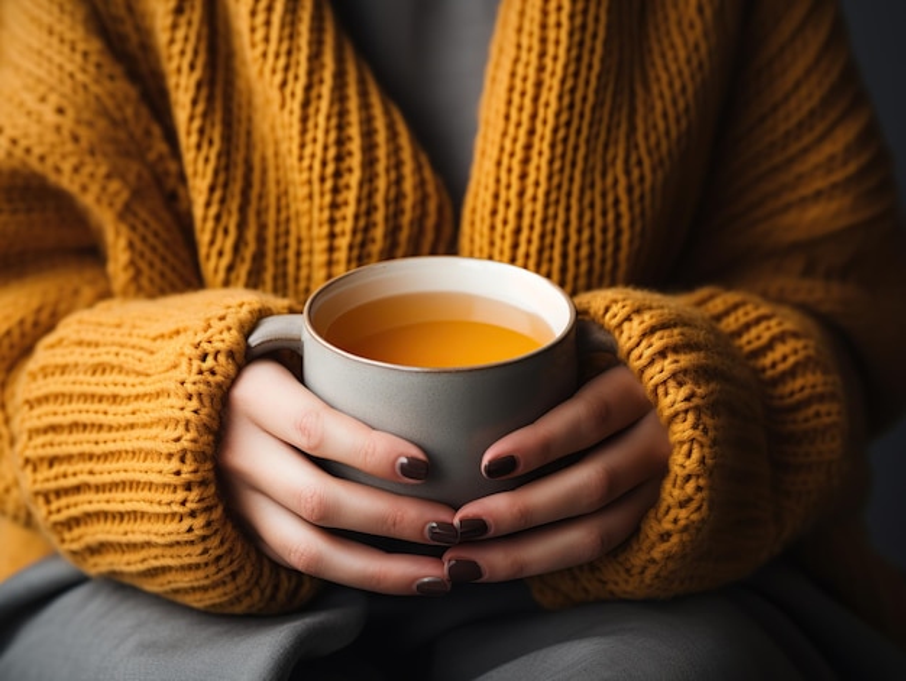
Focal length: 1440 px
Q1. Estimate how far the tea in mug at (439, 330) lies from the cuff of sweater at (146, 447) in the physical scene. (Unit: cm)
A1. Around 11.6 centimetres, point to point.

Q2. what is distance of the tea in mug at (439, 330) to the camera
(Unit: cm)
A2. It's 53.2 centimetres away.

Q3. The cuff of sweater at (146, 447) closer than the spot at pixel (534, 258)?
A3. yes

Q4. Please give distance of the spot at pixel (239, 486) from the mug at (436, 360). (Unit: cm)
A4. approx 8.9 centimetres

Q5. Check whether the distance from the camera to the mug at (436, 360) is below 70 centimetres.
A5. yes

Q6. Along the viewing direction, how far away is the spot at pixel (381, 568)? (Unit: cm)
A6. Estimated at 50.4 centimetres.

